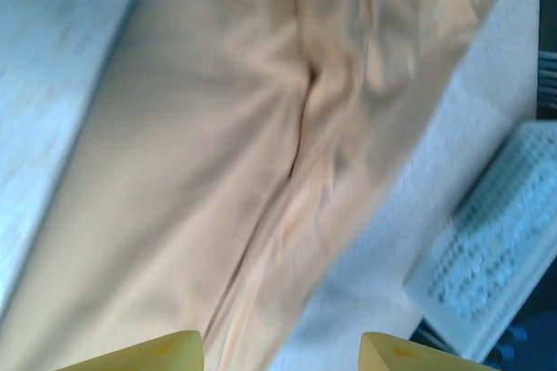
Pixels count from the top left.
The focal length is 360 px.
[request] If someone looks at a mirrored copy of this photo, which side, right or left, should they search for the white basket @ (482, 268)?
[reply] Left
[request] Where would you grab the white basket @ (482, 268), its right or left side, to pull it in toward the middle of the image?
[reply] Left
